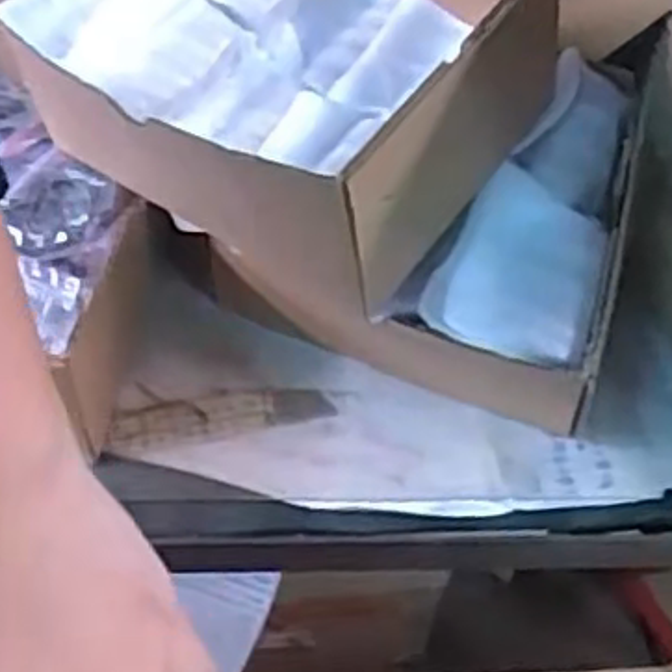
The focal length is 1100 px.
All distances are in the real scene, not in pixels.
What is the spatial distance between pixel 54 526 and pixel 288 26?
0.863 ft

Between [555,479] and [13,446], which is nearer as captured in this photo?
[13,446]

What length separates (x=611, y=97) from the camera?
0.518 meters

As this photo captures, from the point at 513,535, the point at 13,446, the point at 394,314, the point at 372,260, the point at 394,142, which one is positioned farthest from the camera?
the point at 513,535

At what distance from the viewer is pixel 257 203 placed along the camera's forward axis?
423 millimetres

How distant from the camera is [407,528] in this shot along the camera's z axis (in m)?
0.524

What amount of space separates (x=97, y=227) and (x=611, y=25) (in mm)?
271

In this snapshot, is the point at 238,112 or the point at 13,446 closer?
the point at 13,446

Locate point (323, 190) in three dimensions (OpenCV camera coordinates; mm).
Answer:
(-4, -52, 389)

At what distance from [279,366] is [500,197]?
0.467 feet

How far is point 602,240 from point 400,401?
13.0cm

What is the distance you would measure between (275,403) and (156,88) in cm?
17.3

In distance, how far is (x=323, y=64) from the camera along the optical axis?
491mm

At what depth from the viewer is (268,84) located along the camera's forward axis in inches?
19.29

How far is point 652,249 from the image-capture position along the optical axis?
1.851 feet

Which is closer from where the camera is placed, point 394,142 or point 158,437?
point 394,142

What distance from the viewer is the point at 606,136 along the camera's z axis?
20.26 inches

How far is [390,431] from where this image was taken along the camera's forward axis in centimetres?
55.0

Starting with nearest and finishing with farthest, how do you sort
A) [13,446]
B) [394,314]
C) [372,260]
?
1. [13,446]
2. [372,260]
3. [394,314]

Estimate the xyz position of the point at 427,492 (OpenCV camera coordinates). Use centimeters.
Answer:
(4.2, 7.1, 53.3)

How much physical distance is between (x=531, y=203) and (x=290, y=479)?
0.171 metres

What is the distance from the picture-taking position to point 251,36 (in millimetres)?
483

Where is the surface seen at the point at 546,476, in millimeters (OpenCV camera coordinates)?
(97, 64, 537)
